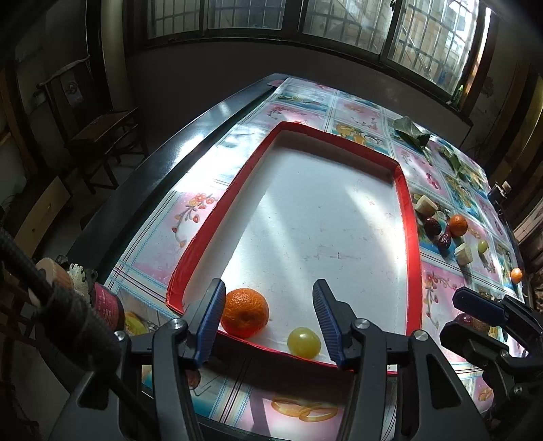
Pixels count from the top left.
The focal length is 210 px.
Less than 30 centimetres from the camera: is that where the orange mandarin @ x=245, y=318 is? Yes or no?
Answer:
Yes.
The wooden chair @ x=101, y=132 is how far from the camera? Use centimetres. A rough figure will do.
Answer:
Its depth is about 79 centimetres.
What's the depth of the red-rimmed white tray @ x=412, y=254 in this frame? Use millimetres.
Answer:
Depth: 185 millimetres.
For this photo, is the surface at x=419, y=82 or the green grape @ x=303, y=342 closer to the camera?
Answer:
The green grape @ x=303, y=342 is closer.
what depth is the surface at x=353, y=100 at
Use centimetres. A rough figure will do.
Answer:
Maybe 47 centimetres.
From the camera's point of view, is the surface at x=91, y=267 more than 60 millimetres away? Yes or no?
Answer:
Yes.
